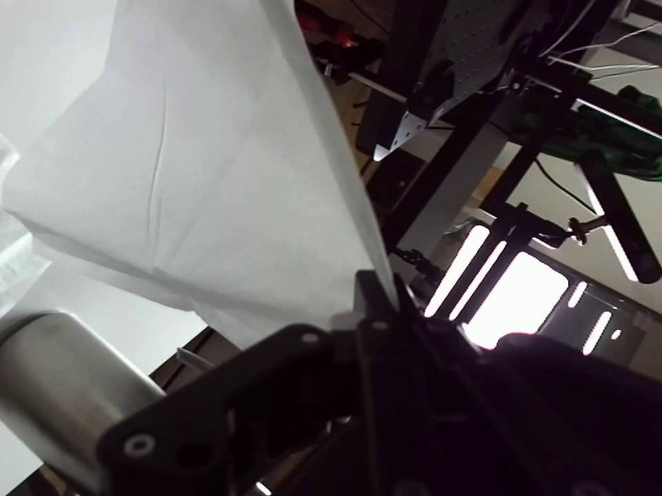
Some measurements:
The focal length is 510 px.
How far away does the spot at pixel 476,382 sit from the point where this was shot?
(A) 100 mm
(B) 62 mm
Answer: (A) 100 mm
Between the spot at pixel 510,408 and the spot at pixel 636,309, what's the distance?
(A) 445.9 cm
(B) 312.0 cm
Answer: (A) 445.9 cm
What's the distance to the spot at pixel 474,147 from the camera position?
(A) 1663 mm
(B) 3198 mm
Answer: (A) 1663 mm
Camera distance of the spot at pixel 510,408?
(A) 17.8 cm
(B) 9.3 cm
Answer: (B) 9.3 cm
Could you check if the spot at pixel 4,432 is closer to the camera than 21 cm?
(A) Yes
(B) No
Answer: (B) No
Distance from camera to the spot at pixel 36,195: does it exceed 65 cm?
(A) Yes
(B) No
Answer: (B) No
